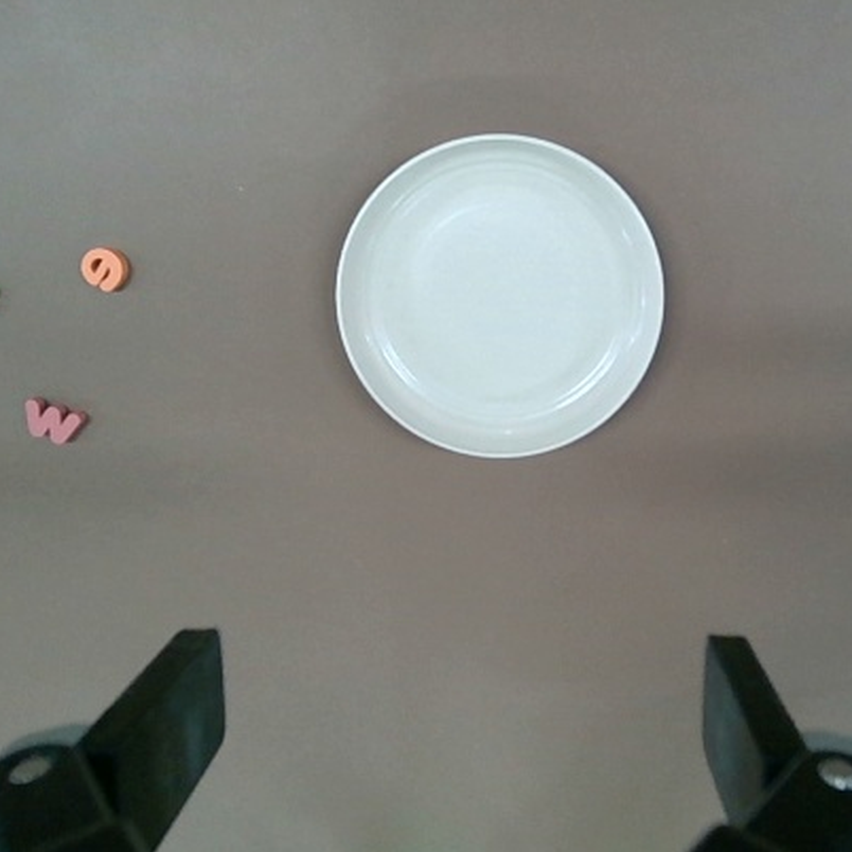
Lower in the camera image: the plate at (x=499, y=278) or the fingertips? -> In the camera image, the fingertips appear lower than the plate at (x=499, y=278).
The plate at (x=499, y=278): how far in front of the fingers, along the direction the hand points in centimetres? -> 36.1 cm along the approach axis.
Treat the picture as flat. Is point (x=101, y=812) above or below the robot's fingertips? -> Point (x=101, y=812) appears below the robot's fingertips in the picture.
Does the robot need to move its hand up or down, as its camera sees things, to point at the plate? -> Up, as the camera sees it.
